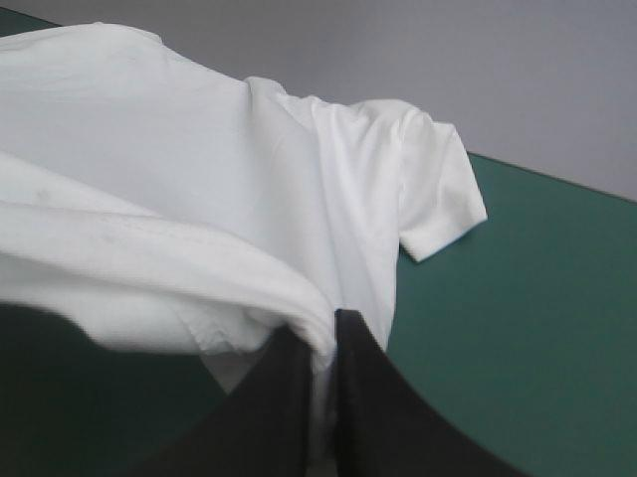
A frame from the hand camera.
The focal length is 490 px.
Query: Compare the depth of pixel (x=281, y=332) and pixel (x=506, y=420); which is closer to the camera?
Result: pixel (x=281, y=332)
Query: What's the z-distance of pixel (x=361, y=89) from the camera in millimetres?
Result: 543 mm
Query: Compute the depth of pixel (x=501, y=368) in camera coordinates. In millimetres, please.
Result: 399 mm
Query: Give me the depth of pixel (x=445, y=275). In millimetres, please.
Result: 435 mm
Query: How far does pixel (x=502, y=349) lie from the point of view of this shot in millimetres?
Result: 406 mm
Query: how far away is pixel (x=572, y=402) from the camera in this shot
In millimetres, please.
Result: 388 mm
